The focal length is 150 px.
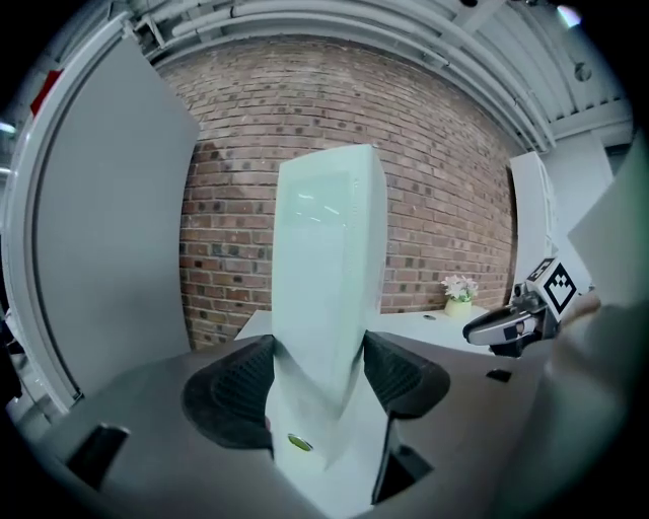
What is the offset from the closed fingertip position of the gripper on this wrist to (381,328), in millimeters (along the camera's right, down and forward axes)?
(204, 196, 391)

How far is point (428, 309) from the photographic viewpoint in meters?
0.684

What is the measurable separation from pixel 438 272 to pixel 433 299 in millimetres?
145

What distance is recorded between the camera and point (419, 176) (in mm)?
618

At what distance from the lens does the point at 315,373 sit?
0.080 meters

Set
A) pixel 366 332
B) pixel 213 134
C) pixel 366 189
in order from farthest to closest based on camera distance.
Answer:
pixel 213 134
pixel 366 332
pixel 366 189

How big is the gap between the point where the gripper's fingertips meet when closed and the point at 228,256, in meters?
0.600

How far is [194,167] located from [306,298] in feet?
2.735

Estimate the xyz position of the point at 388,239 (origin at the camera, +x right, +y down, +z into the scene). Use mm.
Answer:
(285, -85, 627)

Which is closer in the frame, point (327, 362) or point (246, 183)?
point (327, 362)

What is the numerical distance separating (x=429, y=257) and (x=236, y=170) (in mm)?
954

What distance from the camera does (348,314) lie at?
0.236 ft

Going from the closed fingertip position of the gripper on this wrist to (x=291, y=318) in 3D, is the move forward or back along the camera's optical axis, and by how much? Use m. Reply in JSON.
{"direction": "back", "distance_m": 0.026}

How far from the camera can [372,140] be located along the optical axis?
1.900 ft

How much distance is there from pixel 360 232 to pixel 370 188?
0.022 m

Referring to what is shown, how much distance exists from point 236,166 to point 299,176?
2.174ft

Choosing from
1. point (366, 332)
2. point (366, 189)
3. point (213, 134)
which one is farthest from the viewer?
point (213, 134)

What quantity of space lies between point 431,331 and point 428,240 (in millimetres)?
418

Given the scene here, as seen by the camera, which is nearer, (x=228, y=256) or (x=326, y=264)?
(x=326, y=264)

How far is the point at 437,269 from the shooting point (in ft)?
2.199

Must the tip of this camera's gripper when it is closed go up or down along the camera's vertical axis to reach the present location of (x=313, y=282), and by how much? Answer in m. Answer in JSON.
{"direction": "up", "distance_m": 0.042}

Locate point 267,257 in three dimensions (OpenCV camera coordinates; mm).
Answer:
(-217, -5, 581)

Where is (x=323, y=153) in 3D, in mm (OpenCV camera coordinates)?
(1, -58, 74)

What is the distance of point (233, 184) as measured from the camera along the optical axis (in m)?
0.539

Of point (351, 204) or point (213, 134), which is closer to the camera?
point (351, 204)

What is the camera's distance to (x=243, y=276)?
577 millimetres

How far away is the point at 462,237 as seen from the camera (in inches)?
26.63
